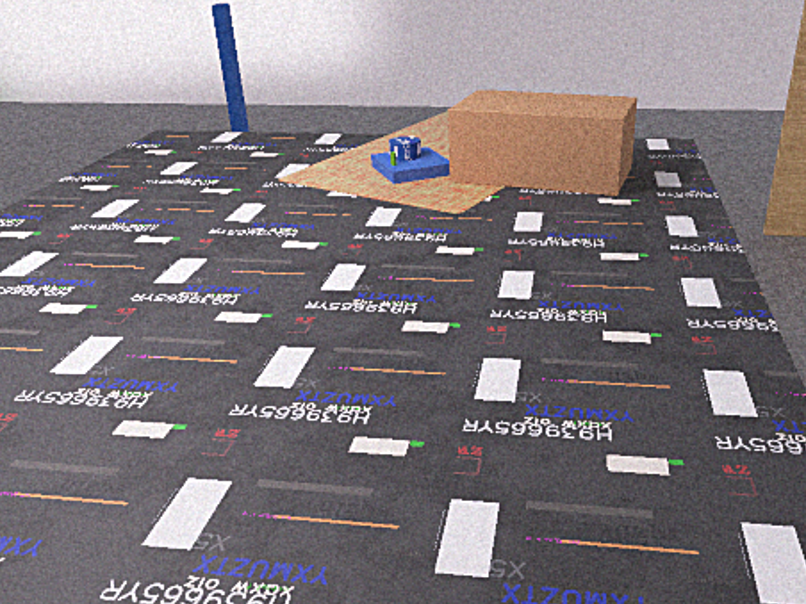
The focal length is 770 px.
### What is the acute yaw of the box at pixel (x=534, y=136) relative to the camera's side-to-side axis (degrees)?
23

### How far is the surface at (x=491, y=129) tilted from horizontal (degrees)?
90

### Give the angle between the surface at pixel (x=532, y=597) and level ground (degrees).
0

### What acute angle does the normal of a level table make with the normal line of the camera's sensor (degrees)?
64

